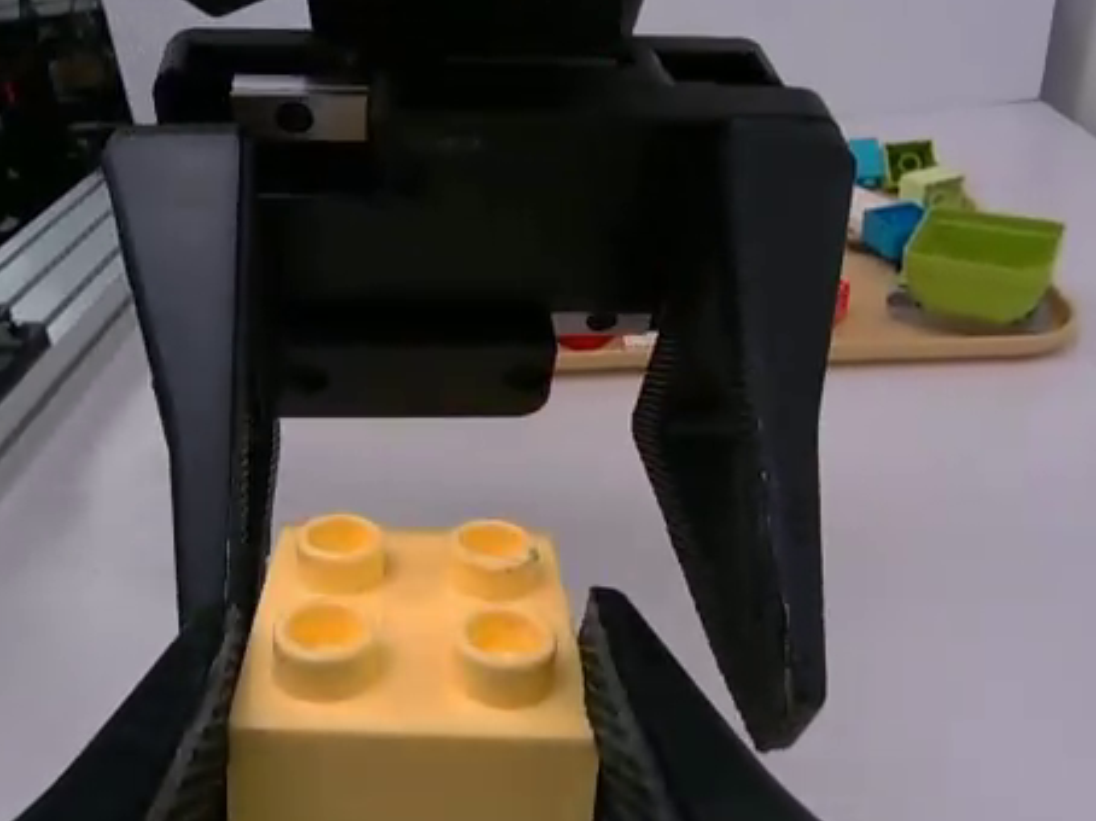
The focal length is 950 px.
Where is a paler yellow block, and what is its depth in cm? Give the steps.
Position in the image: (409, 728)
Opposite edges: (237, 694), (580, 694)
Span in pixels = 580 - 237 = 343 px
Physical span ≈ 3.0 cm
Distance = focal length · physical span / span in pixels = 950 · 3.0 / 343 = 8.3 cm
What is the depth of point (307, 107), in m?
0.150
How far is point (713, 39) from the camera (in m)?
0.164
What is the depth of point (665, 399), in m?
0.162
